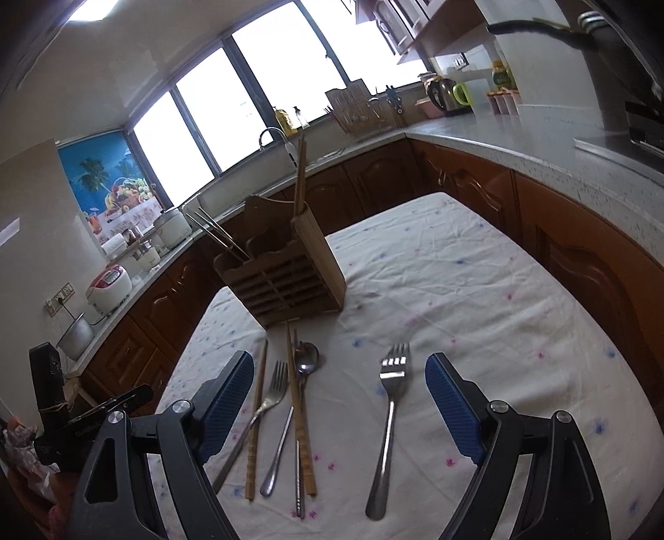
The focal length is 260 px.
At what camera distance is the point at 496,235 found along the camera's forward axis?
315mm

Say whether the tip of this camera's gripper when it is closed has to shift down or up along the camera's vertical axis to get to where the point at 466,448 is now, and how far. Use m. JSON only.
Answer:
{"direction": "down", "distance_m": 0.020}

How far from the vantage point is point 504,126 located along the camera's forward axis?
0.45 meters

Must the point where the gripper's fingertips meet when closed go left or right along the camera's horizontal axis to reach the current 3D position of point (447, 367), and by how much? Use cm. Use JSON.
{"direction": "right", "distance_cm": 4.6}

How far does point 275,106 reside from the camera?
158.6cm

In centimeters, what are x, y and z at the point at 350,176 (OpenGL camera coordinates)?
(6.5, 55.2, -121.8)

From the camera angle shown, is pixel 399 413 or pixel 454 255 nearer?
pixel 399 413

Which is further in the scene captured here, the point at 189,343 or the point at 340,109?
the point at 340,109

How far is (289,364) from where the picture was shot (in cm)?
28.7

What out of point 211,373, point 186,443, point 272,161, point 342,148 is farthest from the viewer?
point 272,161

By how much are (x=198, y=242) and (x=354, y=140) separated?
1206mm

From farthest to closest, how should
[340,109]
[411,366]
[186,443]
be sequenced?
[340,109], [411,366], [186,443]

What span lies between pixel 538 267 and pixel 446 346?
0.515 ft

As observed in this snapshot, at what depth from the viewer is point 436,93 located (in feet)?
3.28

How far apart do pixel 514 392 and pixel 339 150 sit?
1.71 metres

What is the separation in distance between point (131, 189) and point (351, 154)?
201.4cm

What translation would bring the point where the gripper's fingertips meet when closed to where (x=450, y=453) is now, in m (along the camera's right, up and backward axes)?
(0.083, -0.089, -0.017)

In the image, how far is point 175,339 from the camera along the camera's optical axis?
45.29 inches

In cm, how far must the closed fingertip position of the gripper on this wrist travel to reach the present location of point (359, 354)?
14.9

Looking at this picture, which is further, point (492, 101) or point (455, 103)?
point (455, 103)

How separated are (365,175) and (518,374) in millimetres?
1219

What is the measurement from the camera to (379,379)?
0.23m

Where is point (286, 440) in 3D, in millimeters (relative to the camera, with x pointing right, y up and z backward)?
(-51, -155, -218)

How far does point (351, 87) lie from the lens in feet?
4.17

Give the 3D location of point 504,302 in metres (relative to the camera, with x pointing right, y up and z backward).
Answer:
(0.176, -0.018, -0.228)

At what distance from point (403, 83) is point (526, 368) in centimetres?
201.8

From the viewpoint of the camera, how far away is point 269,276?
33.2 cm
